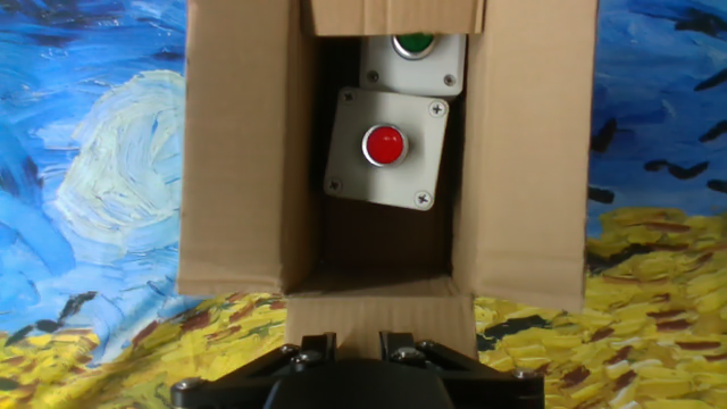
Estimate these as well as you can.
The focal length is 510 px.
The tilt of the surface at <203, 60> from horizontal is 17°.
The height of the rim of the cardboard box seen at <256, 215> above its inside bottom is 0.156 m.
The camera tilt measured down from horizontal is 86°.
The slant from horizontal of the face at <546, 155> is 33°.
